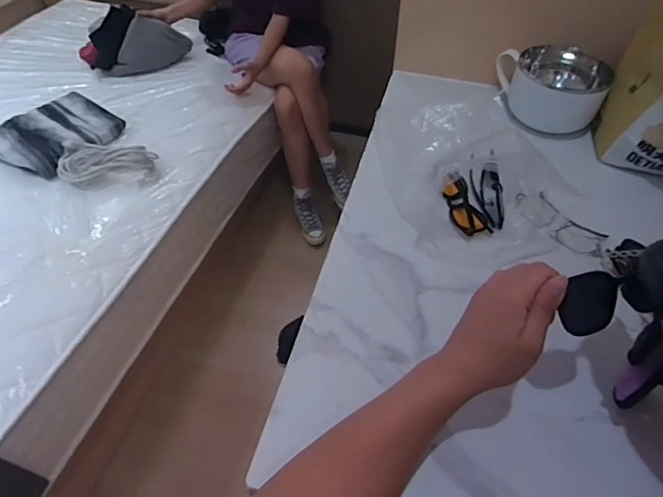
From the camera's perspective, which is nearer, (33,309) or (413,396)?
(413,396)

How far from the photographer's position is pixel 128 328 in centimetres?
122.5

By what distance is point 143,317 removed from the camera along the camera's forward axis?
49.54 inches

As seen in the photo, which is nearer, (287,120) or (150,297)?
(150,297)

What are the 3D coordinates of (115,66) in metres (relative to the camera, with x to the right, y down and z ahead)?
(-0.778, -0.661, 1.663)

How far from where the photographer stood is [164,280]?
1304 mm

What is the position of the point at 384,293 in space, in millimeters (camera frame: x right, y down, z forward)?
(66, 54, 530)

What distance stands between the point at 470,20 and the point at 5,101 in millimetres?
1520

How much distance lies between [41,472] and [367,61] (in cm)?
161.3

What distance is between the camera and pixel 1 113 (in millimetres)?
1494

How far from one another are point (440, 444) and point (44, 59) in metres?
1.960

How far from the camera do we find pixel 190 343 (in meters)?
1.469

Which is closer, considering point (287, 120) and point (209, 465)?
point (209, 465)

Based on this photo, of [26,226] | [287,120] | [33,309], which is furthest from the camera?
[287,120]

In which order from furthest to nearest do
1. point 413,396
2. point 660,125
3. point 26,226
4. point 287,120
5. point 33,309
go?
1. point 287,120
2. point 26,226
3. point 33,309
4. point 660,125
5. point 413,396

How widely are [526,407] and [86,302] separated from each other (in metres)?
0.969

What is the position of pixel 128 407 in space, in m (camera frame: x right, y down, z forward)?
(-0.609, 0.480, 1.378)

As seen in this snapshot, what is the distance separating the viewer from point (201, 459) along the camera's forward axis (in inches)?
49.61

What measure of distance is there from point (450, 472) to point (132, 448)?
120.4 centimetres

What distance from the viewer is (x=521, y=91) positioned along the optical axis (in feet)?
2.419

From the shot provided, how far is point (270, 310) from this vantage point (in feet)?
4.824

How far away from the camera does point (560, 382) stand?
45.0 cm

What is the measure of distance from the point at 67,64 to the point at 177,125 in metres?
0.593
